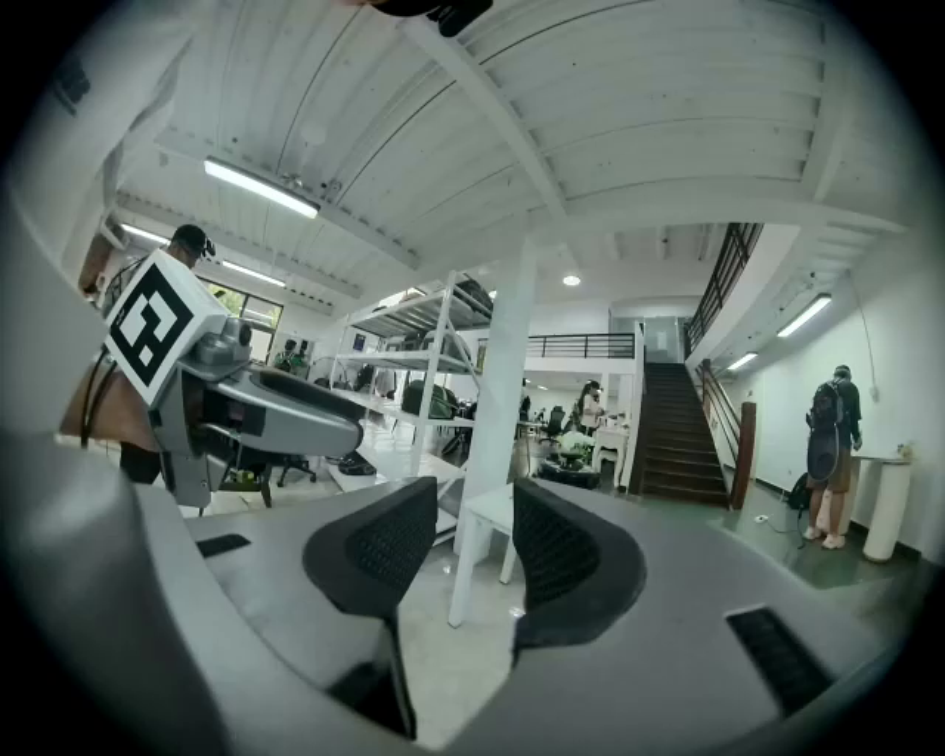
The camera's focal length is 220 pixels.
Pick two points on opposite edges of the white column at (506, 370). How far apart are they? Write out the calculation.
Actual size ≈ 30.1 cm
Opposite edges: (485, 367), (523, 373)
Apparent size = √((523 − 485)² + (373 − 367)²) = 38 px
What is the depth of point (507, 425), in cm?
161.3
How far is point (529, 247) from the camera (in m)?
1.763
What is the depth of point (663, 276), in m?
5.466
